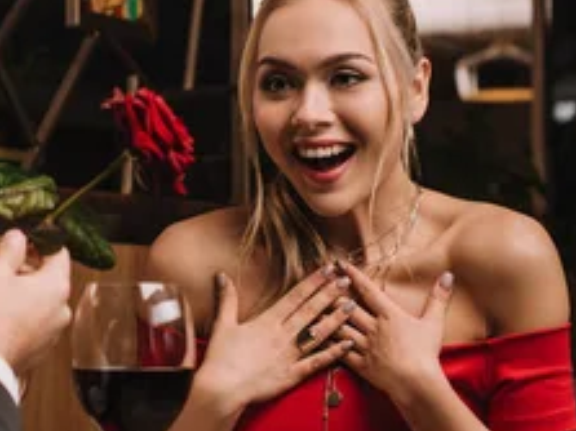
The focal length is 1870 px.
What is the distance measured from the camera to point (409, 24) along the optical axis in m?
2.35

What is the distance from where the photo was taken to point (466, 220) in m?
2.31

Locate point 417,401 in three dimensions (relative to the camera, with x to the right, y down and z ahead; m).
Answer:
(0.14, 0.20, 2.05)

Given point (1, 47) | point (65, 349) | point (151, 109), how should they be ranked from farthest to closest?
point (1, 47)
point (65, 349)
point (151, 109)

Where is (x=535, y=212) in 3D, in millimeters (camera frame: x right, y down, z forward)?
(667, -7, 5128)

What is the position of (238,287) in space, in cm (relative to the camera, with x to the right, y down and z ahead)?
(-6, 9, 236)

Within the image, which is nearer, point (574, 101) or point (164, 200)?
point (164, 200)

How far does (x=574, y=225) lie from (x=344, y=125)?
11.8ft

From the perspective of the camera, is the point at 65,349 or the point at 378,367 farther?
the point at 65,349

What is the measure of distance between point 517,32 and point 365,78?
12.6 feet

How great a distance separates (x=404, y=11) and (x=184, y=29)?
1.52 metres

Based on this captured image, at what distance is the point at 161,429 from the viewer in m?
1.43

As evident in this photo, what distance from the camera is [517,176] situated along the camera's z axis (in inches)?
187

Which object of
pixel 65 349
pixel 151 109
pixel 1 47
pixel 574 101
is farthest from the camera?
pixel 574 101

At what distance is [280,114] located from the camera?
226 cm

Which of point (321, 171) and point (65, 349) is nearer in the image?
point (321, 171)

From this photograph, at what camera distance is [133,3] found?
3.38 meters

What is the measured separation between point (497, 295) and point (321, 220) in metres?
0.27

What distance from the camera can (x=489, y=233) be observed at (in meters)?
2.26

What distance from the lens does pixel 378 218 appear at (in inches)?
93.0

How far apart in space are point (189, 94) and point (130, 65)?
0.36m

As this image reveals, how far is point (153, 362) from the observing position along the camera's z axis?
1.43m

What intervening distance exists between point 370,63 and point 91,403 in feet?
3.01
